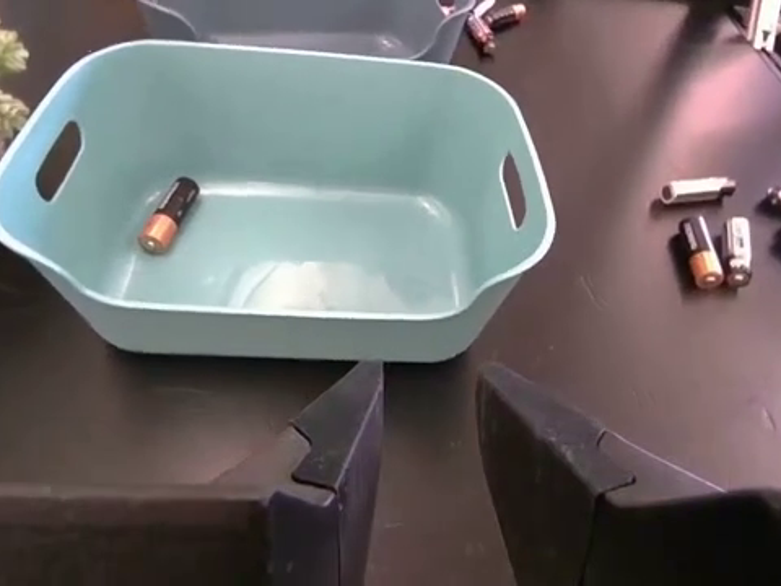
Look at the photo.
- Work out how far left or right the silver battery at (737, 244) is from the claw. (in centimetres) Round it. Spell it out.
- Twenty centimetres right
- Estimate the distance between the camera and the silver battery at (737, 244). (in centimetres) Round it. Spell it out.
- Thirty centimetres
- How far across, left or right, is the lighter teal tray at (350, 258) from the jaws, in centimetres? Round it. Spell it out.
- Three centimetres left
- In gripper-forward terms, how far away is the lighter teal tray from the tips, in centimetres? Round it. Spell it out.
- Seventeen centimetres
